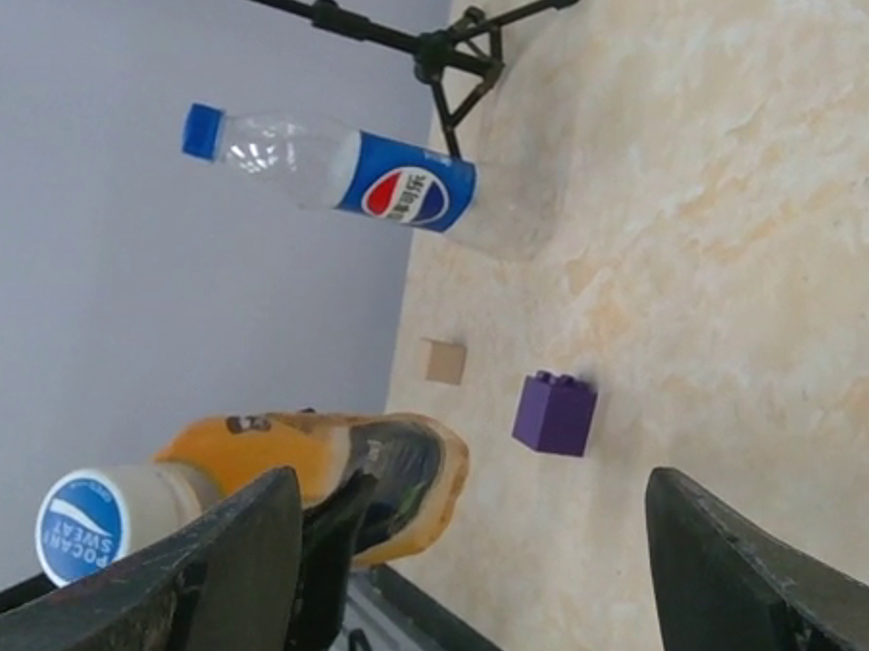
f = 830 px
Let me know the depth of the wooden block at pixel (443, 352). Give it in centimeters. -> I'd estimate 64.7 centimeters.
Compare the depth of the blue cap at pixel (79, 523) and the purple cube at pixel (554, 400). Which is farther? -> The purple cube is farther.
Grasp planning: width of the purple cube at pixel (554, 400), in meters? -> I'd estimate 0.041 meters.
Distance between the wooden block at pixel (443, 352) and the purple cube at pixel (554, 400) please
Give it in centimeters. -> That's roughly 19.8 centimeters.
